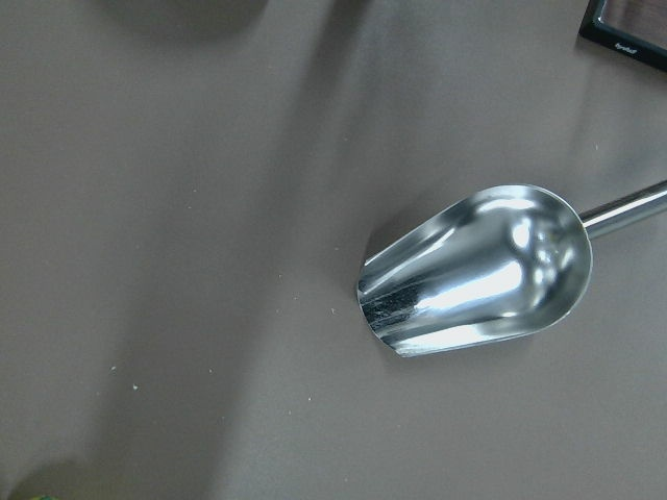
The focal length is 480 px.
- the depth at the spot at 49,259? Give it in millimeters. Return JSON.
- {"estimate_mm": 327}
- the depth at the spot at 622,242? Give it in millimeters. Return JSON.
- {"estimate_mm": 351}
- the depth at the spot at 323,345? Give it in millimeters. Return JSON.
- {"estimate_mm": 337}
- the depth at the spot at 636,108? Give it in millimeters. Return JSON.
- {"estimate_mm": 353}
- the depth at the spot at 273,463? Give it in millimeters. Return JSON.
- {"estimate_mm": 333}
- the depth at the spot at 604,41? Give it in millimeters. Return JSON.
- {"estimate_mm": 347}
